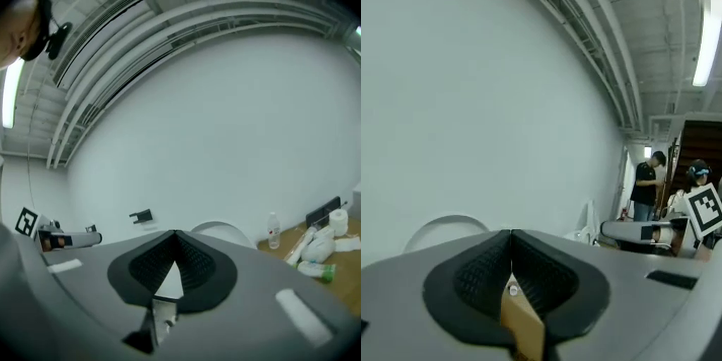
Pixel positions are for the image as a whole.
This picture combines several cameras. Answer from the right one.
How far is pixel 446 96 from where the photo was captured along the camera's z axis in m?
0.498

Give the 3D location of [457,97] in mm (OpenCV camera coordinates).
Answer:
(-359, -363, 534)

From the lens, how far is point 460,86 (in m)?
0.532

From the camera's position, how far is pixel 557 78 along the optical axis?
1.090 metres

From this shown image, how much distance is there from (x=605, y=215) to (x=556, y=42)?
9.932ft

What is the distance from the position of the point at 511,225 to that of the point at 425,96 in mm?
866

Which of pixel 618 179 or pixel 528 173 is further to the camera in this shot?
pixel 618 179

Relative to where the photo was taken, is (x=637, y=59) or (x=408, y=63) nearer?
(x=408, y=63)

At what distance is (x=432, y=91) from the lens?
446 mm

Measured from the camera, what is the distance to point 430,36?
358 millimetres

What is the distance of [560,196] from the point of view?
1.402 metres

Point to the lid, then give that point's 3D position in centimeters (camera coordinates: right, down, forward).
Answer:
[446, 227], at (-28.4, 15.6, 41.2)

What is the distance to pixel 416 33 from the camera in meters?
0.308

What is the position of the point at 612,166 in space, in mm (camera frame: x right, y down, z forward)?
(1320, -229, 2839)

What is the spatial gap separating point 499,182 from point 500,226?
0.276 meters

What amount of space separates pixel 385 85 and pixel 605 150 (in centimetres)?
257.9

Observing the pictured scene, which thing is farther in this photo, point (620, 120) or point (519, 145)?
point (620, 120)

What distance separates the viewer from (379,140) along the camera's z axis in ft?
1.113
